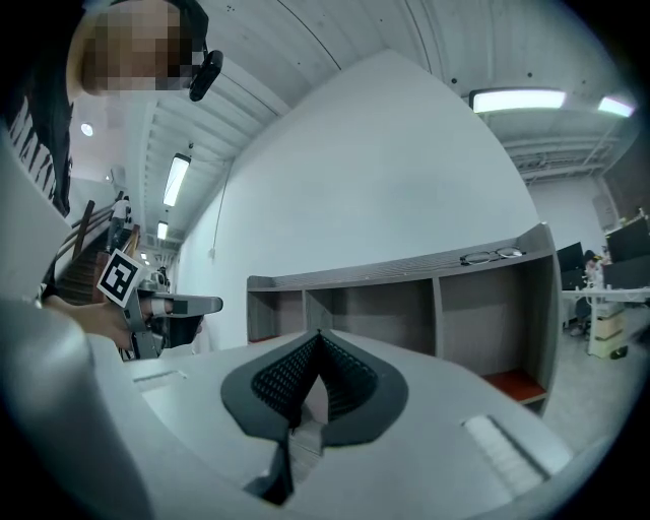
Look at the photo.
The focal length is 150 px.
Along the viewing direction, how far away is pixel (347, 220)? -> Approximately 50.2 centimeters.
How much distance separates the camera from pixel (365, 143)? -> Approximately 50.6 centimeters.
Quick sanity check: pixel (271, 158) more than 180 centimeters out from the camera? True or false? -> False.
